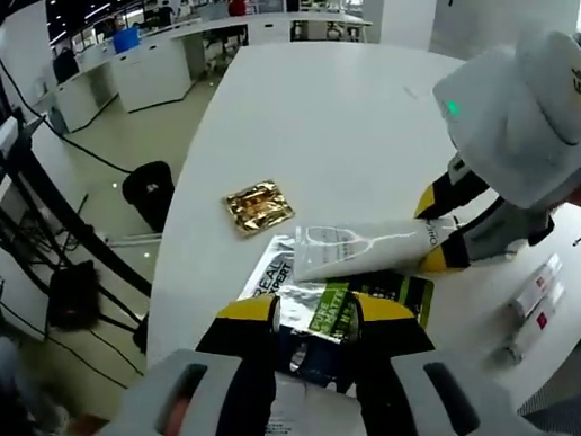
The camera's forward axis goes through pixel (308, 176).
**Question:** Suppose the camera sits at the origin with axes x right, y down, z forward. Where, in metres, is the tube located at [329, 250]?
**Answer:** [0.015, 0.055, 0.198]

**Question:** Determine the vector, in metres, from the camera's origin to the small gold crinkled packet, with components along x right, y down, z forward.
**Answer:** [-0.056, 0.021, 0.251]

